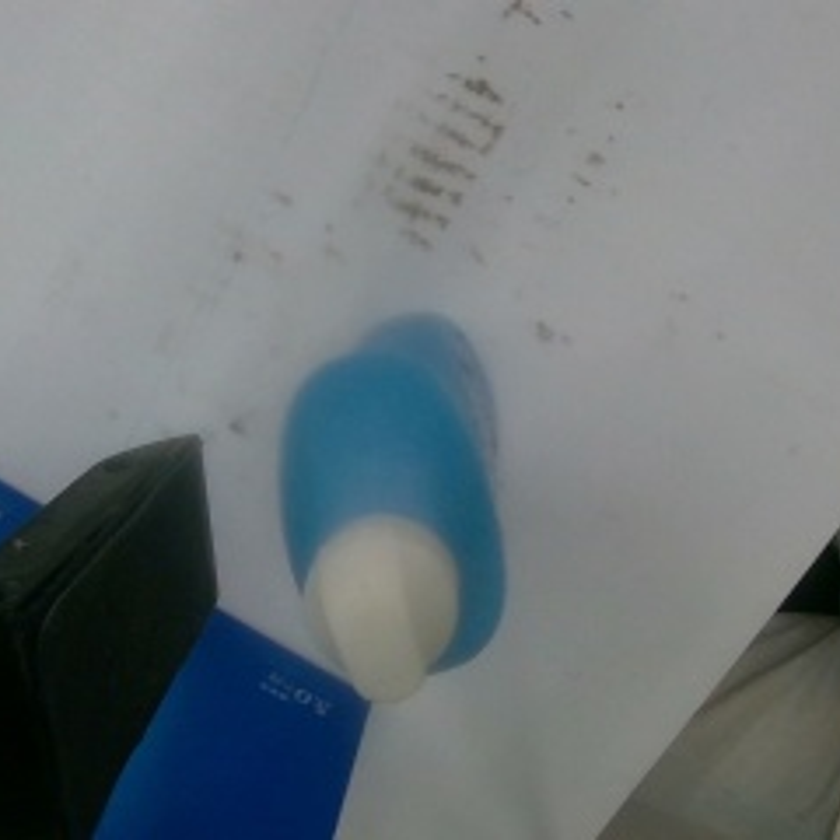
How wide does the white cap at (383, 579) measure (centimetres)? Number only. 3
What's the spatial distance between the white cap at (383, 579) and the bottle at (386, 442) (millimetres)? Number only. 38
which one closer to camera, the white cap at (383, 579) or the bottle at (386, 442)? white cap
